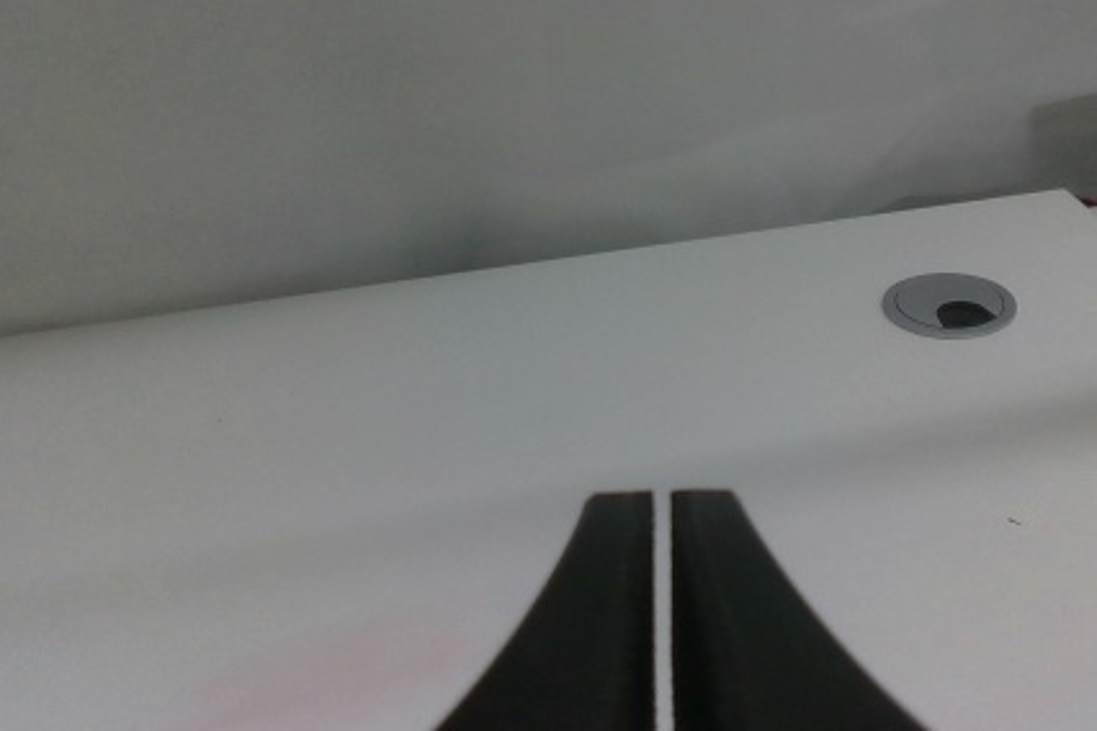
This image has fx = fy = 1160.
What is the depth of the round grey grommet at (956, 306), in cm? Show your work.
Real size ≈ 5.7 cm
Edges: (884, 306), (1015, 306)
Size in the image = 1015 − 884 = 131 px
Depth = focal length × real size / size in the image = 1160 × 5.7 / 131 = 50.5 cm
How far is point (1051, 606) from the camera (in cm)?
35.9
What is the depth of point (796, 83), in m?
0.612
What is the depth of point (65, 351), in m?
0.555
